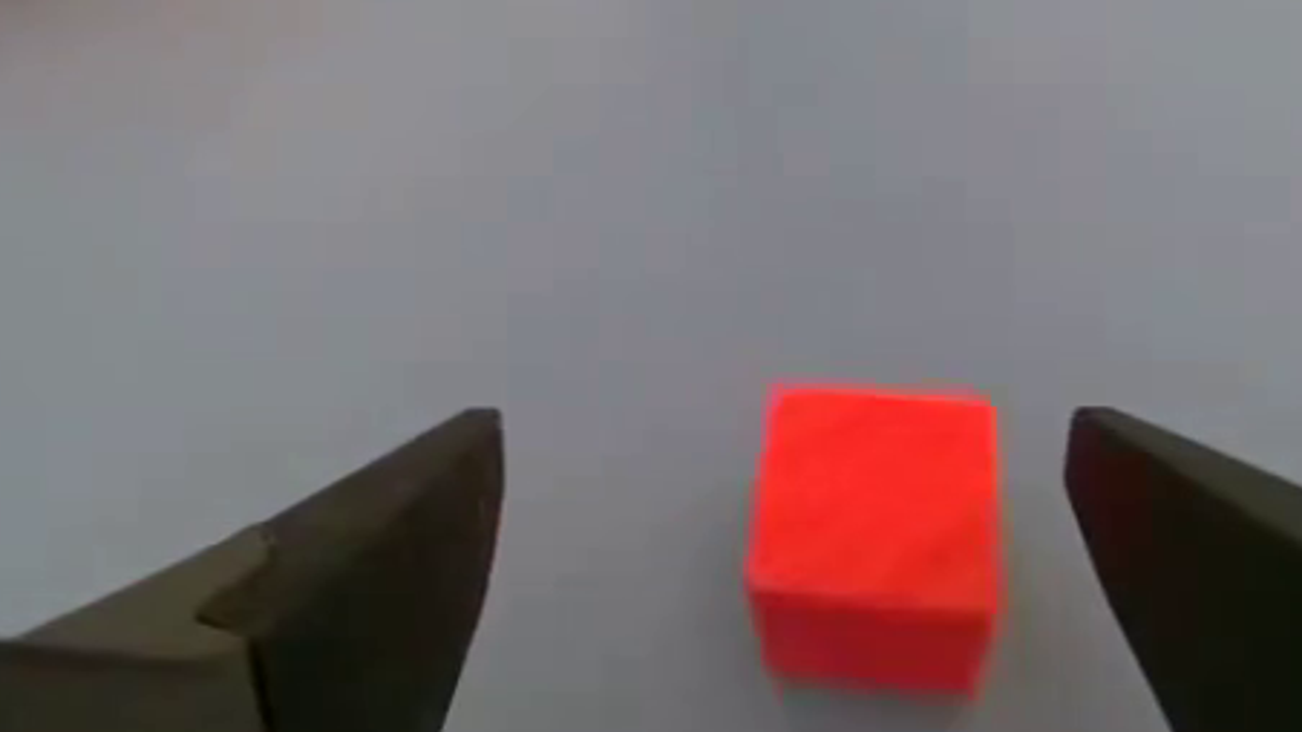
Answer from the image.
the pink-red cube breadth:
1.2 in
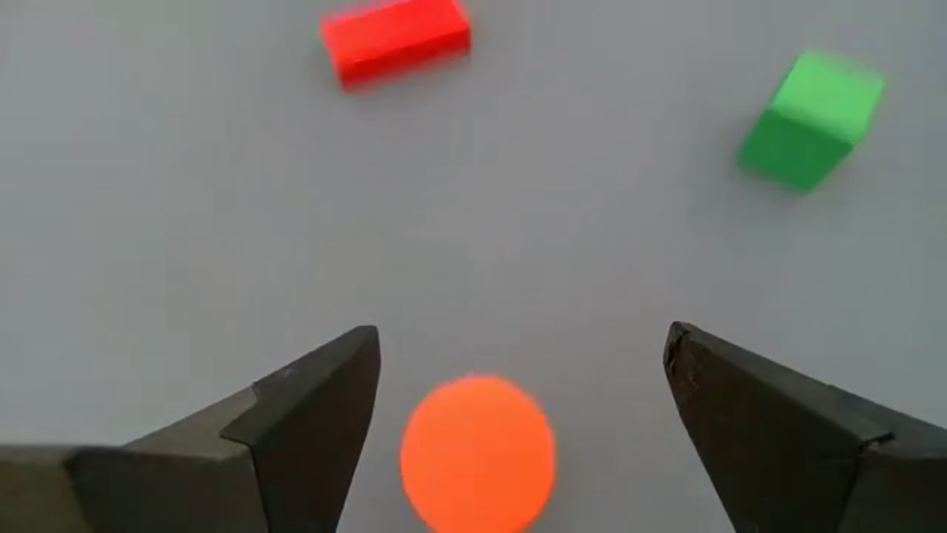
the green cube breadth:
1.2 in
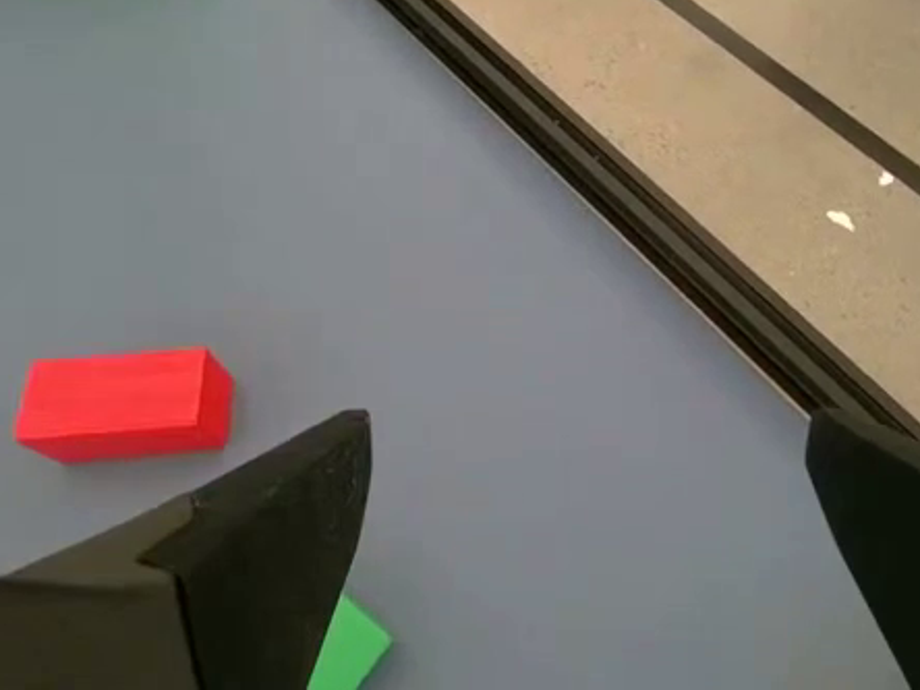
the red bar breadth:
1.5 in
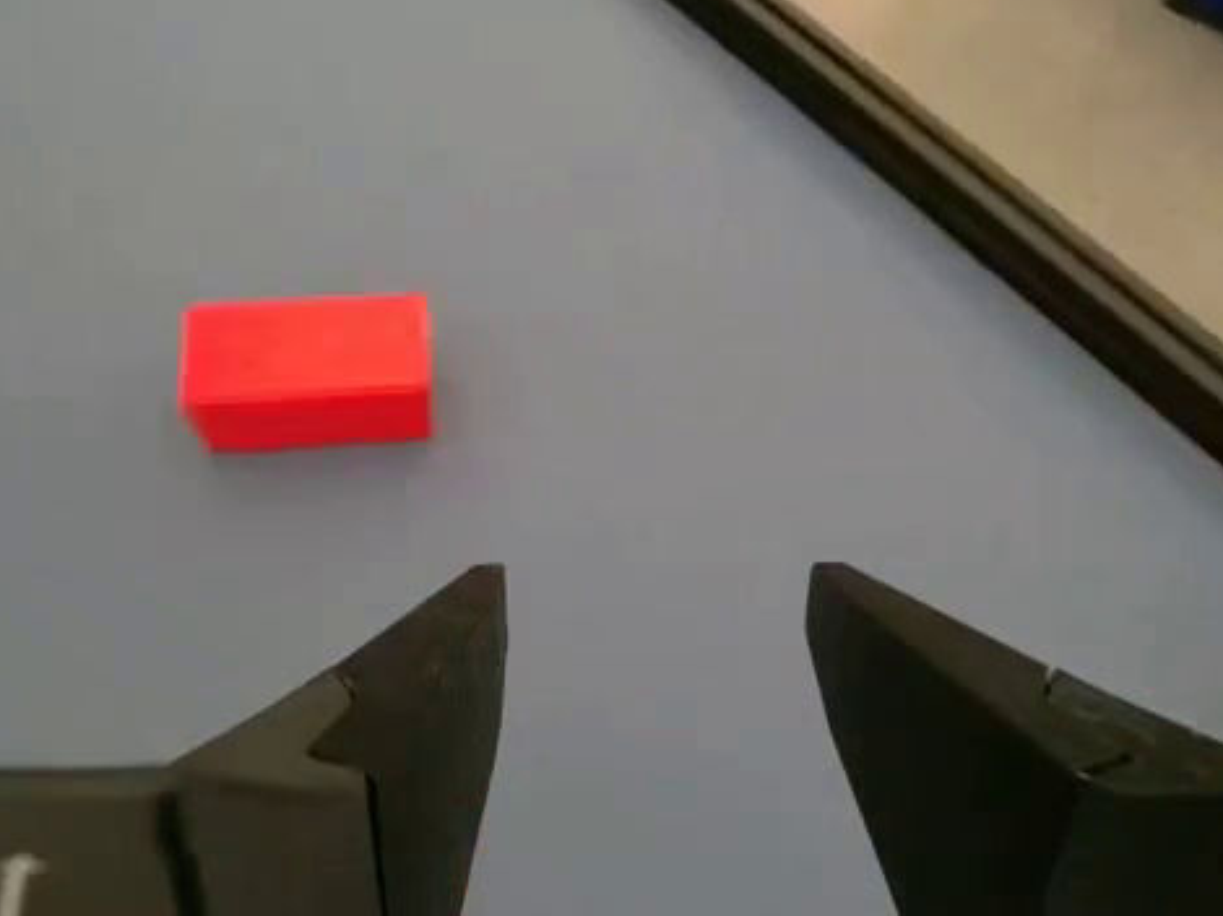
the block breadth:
1.5 in
